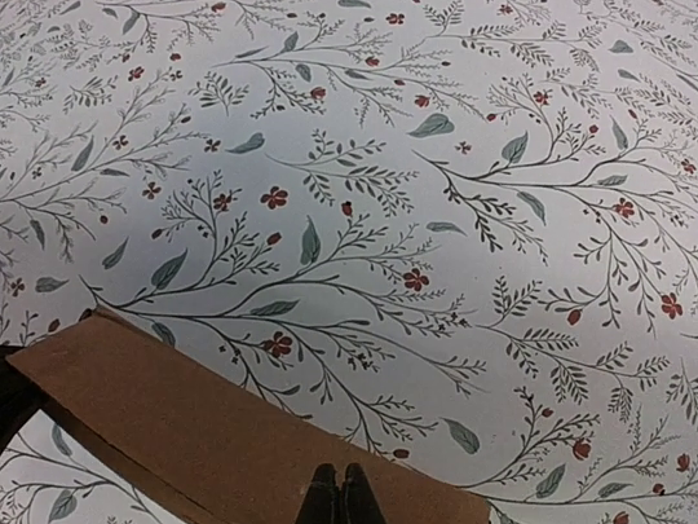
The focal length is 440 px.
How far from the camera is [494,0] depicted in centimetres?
35.1

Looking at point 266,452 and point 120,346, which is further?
point 120,346

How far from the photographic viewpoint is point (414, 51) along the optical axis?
1.072 ft

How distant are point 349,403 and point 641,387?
0.18 m

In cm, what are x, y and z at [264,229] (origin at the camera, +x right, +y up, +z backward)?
(-5.3, 2.0, -27.5)

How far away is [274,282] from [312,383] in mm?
64

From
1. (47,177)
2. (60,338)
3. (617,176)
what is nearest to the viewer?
(60,338)

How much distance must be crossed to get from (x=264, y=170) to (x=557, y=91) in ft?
0.78

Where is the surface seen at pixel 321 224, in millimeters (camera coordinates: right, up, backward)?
(-17, 23, -274)

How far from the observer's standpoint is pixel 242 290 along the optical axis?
0.26 metres

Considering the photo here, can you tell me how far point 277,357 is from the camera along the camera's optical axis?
246 mm

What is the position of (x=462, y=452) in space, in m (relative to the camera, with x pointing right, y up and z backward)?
(0.062, -0.104, -0.222)

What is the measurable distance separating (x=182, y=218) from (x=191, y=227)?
11 mm

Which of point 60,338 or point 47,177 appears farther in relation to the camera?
point 47,177

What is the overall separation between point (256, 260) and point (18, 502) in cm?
24.3

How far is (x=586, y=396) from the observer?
0.745ft

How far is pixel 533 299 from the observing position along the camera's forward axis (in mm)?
250

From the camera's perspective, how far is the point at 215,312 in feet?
0.84

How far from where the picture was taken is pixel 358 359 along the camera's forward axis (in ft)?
0.80

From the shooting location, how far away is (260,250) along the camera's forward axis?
27.0 cm

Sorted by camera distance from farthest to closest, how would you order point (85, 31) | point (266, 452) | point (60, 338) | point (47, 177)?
point (85, 31), point (47, 177), point (60, 338), point (266, 452)

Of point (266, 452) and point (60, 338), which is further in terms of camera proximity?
point (60, 338)

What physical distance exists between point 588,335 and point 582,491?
3.68 inches
